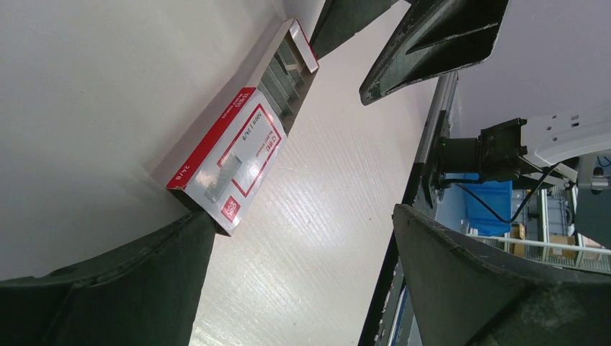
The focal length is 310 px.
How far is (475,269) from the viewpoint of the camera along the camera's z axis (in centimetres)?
7.7

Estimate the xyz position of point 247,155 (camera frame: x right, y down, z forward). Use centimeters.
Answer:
(-3.1, -1.0, 15.9)

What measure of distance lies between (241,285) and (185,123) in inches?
3.68

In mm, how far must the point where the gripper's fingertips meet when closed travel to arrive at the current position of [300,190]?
70

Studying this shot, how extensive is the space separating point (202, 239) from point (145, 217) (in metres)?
0.025

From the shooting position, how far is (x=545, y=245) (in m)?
3.504

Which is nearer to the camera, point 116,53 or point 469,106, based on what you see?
point 116,53

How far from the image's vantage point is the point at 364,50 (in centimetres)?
30.6

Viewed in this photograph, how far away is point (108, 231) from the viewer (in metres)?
0.116

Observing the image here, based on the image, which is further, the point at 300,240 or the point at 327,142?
the point at 327,142

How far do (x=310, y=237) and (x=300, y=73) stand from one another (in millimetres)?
117

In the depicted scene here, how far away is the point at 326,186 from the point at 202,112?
0.126m

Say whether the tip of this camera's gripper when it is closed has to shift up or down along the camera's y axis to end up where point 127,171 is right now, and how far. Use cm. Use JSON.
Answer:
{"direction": "up", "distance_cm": 1.9}

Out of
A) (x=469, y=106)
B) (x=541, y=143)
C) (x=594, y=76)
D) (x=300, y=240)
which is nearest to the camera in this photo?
(x=300, y=240)

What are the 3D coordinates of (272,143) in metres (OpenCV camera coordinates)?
(-0.020, -0.018, 0.175)

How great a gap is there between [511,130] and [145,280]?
0.528 m

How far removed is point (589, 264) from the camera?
3.489 metres

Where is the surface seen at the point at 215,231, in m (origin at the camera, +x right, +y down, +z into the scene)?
(-0.045, 0.027, 0.151)

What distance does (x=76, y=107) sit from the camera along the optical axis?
107 millimetres

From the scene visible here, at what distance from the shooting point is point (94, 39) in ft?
0.364

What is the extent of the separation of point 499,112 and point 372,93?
30.03 inches

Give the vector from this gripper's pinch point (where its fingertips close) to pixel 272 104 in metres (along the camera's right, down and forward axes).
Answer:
(-0.019, -0.059, 0.035)

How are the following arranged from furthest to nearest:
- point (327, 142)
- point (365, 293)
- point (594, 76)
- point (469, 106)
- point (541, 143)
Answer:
point (469, 106)
point (594, 76)
point (541, 143)
point (365, 293)
point (327, 142)

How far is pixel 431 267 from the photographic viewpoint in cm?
10.3

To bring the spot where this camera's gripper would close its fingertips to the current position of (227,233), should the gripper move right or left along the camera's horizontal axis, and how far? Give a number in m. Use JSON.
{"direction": "left", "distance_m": 0.038}

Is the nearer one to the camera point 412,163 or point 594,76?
point 412,163

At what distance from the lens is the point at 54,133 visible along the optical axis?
0.334 ft
